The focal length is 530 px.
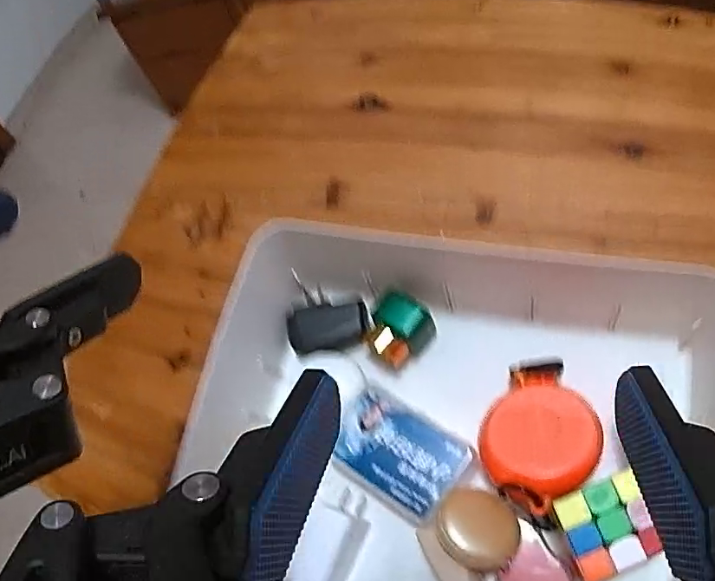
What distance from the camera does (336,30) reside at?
0.579 metres

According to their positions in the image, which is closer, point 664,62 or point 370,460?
point 370,460

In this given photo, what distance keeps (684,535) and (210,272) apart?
43.9 centimetres

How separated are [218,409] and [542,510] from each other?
206 mm

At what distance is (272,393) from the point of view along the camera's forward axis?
390mm

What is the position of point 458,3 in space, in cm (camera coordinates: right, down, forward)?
(10.4, -33.1, 54.9)

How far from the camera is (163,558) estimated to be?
70 mm

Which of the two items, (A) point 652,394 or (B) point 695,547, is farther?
(A) point 652,394

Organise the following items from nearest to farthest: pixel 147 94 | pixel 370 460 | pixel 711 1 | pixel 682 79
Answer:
pixel 370 460 → pixel 682 79 → pixel 711 1 → pixel 147 94

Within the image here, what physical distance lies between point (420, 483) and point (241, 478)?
0.788 feet

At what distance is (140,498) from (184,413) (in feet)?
0.272

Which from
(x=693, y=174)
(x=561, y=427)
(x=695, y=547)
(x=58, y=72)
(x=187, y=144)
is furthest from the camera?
(x=58, y=72)

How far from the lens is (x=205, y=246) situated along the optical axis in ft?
1.573

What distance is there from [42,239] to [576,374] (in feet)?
5.827

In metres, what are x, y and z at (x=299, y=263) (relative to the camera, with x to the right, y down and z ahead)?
(-0.042, -0.019, 0.386)

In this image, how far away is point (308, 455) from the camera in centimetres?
10.5

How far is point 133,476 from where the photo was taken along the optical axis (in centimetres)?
40.0

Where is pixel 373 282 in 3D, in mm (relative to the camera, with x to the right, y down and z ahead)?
(11, -6, 382)

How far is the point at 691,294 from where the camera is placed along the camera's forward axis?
27.9 cm

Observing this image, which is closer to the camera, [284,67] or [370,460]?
[370,460]

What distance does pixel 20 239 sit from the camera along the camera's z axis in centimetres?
164.7

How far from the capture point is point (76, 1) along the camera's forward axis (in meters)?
2.113

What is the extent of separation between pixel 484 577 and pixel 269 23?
64.2 cm
